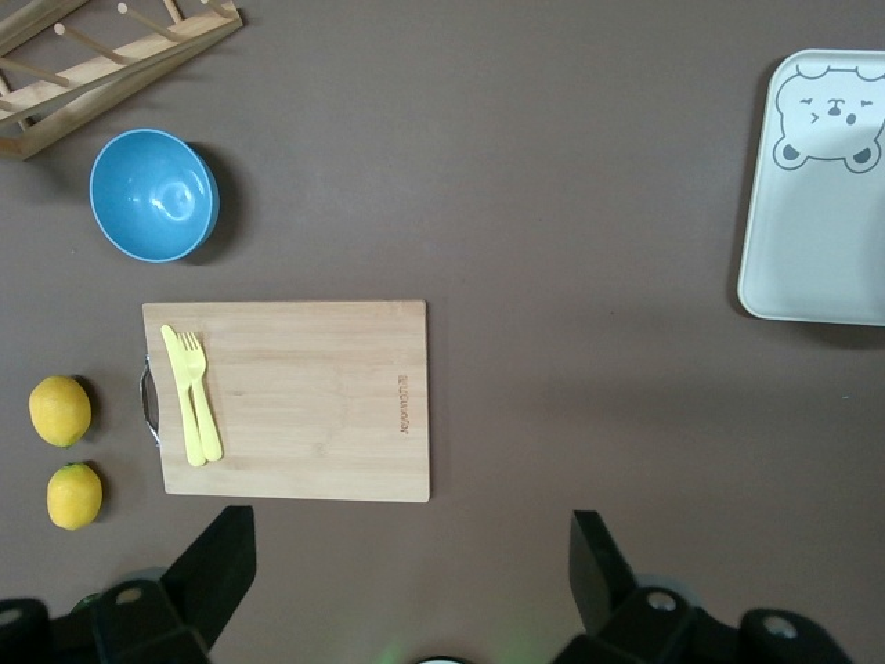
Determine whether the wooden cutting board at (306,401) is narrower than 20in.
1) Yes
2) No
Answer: 1)
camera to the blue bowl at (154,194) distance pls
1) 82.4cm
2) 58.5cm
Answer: 2)
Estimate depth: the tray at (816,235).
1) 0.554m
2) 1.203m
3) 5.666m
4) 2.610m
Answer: 1)
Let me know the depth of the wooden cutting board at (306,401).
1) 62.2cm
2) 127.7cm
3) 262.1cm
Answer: 1)
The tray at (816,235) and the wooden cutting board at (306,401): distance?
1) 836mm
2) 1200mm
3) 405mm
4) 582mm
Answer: 4)
